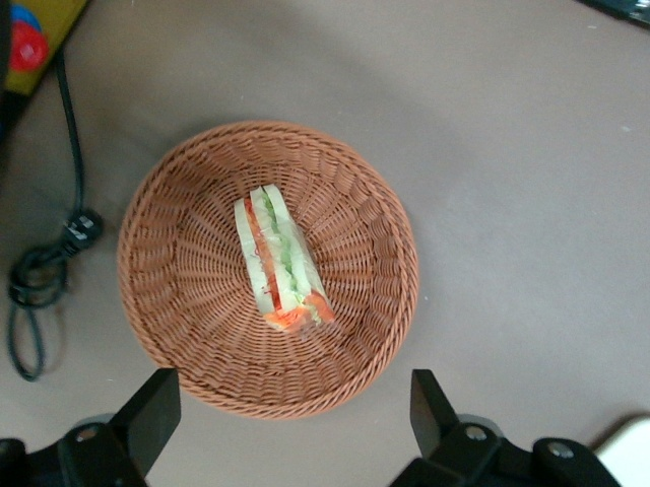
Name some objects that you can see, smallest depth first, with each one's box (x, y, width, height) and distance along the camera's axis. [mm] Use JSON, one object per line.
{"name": "wrapped sandwich", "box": [235, 185, 99, 147], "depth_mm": 303}
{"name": "black plastic object", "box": [62, 208, 42, 49], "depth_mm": 414}
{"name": "brown wicker basket", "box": [118, 122, 300, 296], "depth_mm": 430}
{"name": "black power cord", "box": [7, 50, 96, 331], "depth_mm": 448}

